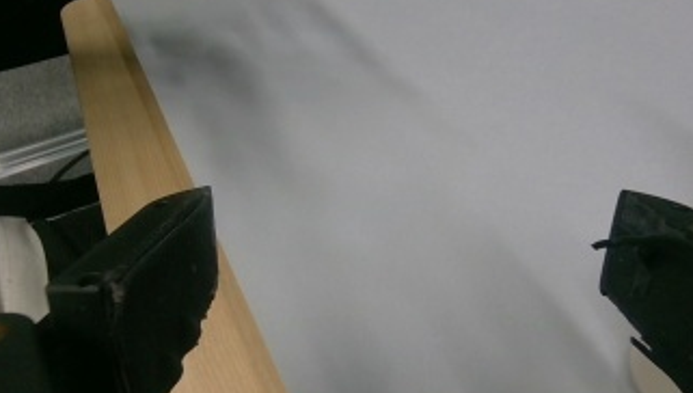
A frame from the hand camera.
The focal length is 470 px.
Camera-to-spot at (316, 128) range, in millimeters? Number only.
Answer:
295
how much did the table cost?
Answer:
can't tell the price of the table from a photo.
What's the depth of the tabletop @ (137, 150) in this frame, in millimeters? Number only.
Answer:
316
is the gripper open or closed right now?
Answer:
it's open
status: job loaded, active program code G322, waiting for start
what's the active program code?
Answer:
G322
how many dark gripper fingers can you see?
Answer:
there are two of them.
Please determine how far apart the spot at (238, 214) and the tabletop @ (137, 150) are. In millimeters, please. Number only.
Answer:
110
